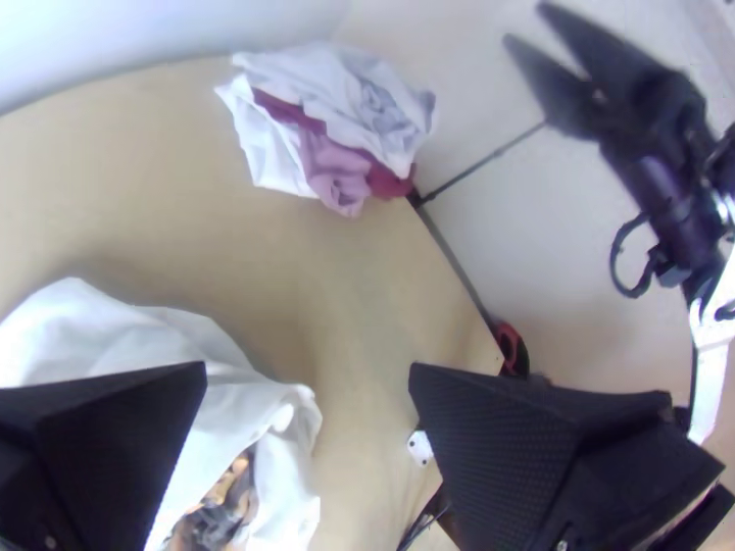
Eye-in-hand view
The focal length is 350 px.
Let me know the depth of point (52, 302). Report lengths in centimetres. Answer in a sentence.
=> Point (52, 302) sits 20.2 centimetres from the camera.
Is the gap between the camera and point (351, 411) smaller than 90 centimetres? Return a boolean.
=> true
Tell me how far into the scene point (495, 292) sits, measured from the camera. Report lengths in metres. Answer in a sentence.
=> Point (495, 292) appears at a camera distance of 1.336 metres.
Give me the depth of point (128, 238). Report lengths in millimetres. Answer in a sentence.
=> Point (128, 238) sits 300 millimetres from the camera.
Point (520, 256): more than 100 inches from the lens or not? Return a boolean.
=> false
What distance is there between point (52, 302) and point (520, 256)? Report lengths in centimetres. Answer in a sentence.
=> A straight line from point (52, 302) to point (520, 256) would be 130.2 centimetres long.
